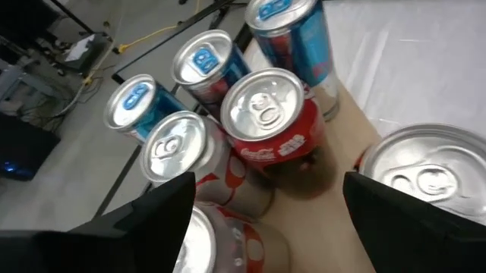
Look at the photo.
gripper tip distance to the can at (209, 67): 4 inches
